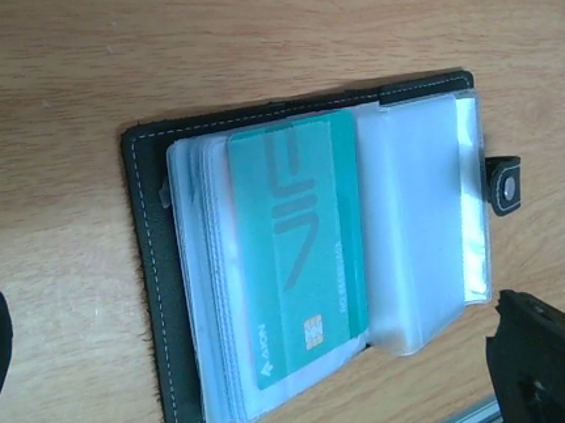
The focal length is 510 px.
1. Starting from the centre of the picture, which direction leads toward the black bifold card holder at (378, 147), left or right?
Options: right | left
right
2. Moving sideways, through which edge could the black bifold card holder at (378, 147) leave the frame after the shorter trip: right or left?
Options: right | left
right
